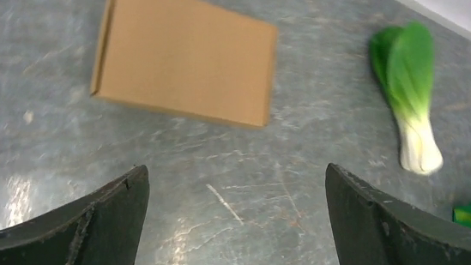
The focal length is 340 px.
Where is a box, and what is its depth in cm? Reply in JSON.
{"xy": [178, 55], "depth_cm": 36.8}
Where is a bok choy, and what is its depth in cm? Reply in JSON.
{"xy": [401, 51], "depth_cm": 50.6}
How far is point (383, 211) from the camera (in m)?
0.095
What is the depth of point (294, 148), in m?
0.468
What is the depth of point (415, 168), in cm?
53.2
